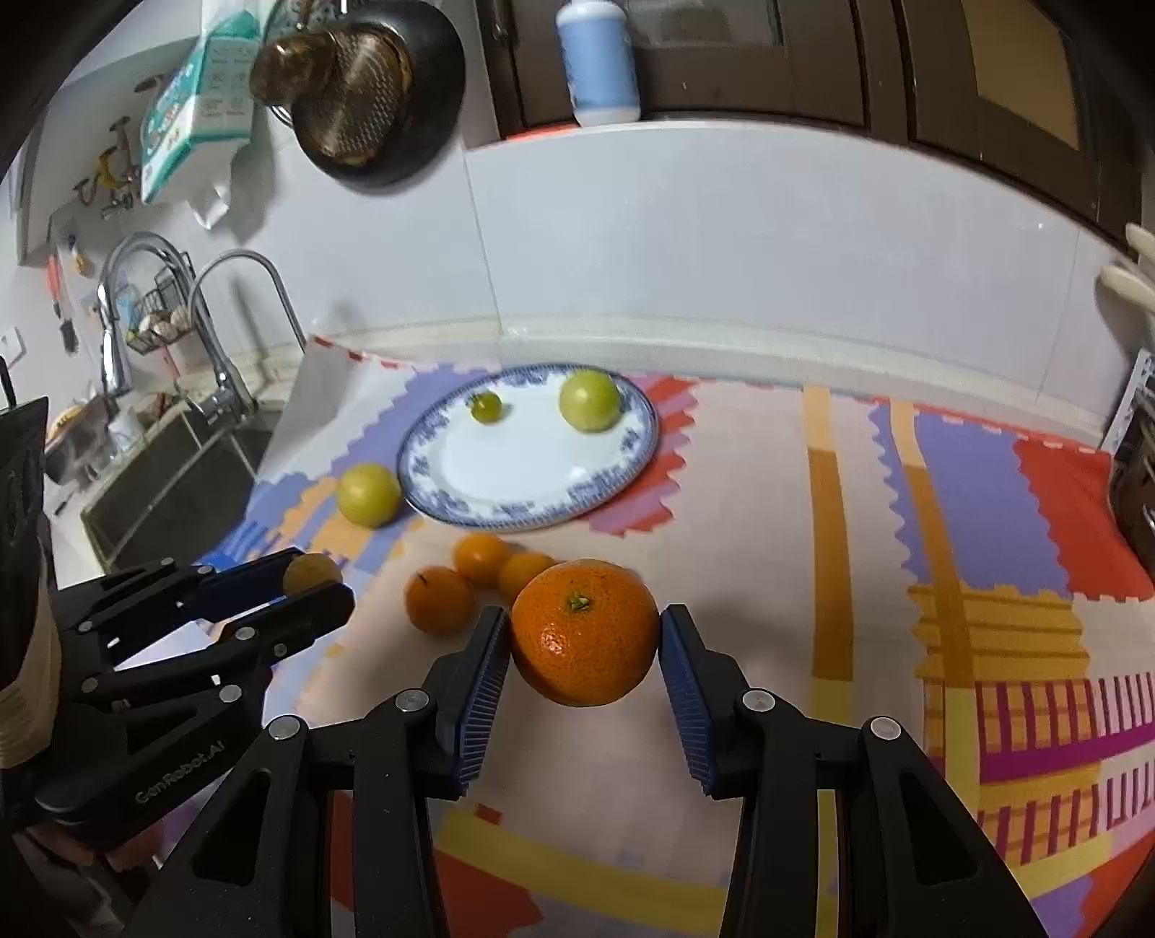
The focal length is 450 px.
Question: The little green fruit at pixel (591, 402): which way does the yellow-green fruit at pixel (367, 490) have to move to get there, right or left?
(A) left
(B) right
Answer: B

Question: which direction does the yellow-green fruit at pixel (367, 490) need to be dragged to reach the orange fruit at pixel (583, 636), right or left?
(A) left
(B) right
Answer: B

Question: Does the little green fruit at pixel (591, 402) have a width above 3 centimeters?
(A) No
(B) Yes
Answer: B

Question: Taking the orange fruit at pixel (583, 636) as the reference, is the yellow-green fruit at pixel (367, 490) closer or farther from the camera's point of view?
(A) farther
(B) closer
Answer: A

Question: Vertically in the image, from the orange fruit at pixel (583, 636) to the yellow-green fruit at pixel (367, 490): up or down?
(A) down
(B) up
Answer: B

